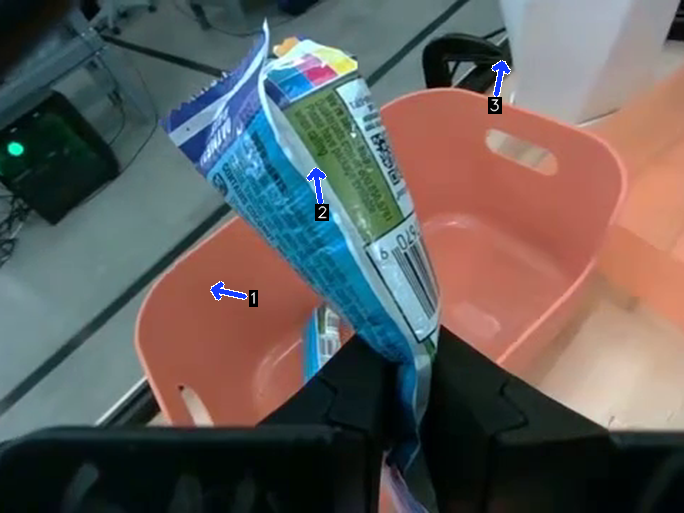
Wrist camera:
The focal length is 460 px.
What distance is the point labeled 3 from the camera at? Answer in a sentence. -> Its depth is about 509 mm.
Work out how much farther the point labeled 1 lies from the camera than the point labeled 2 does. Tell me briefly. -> Roughly 258 mm.
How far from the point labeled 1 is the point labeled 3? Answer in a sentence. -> I get 403 mm.
